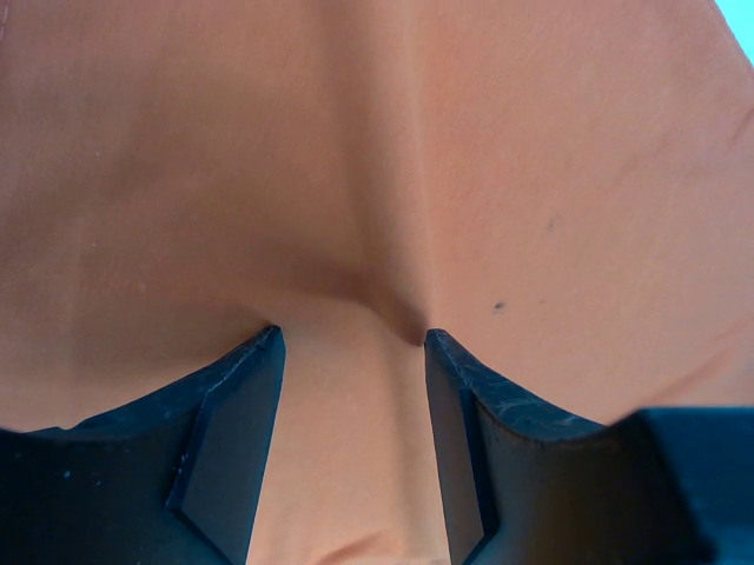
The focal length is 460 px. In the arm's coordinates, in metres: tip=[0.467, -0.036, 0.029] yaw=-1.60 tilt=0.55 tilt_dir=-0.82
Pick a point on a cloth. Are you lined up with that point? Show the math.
Cloth: at (516, 175)
Spot straight below the gripper: (339, 320)
Error right in the picture ~ 0.064 m
Error up in the picture ~ 0.044 m
Picture right, in the arm's axes = (cos(yaw), sin(yaw)) = (cos(-1.60), sin(-1.60)) = (-0.029, -1.000)
Picture up, in the arm's axes = (-sin(yaw), cos(yaw)) = (1.000, -0.029)
Move = error right * picture right + error up * picture up = 0.064 * (-0.029, -1.000) + 0.044 * (1.000, -0.029) = (0.042, -0.065) m
New position = tip + move = (0.467, -0.036) + (0.042, -0.065) = (0.509, -0.101) m
Length of the move = sqrt(0.042**2 + (-0.065)**2) = 0.077 m
Lined up (within 0.02 m)? 0.077 >= 0.02, so no
